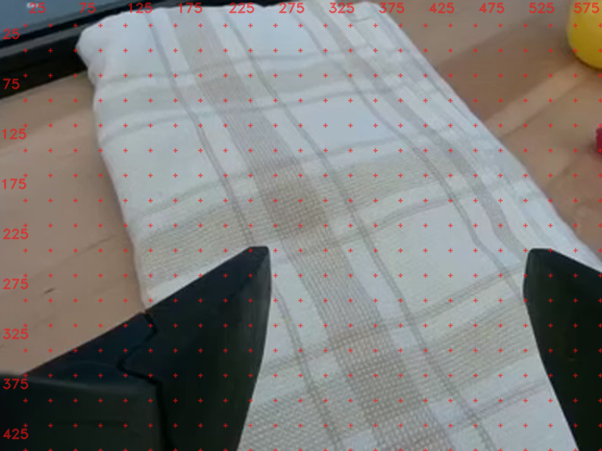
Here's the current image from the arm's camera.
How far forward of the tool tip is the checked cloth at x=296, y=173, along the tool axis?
11.6 centimetres

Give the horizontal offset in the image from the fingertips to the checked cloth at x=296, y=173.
Left 2.7 centimetres

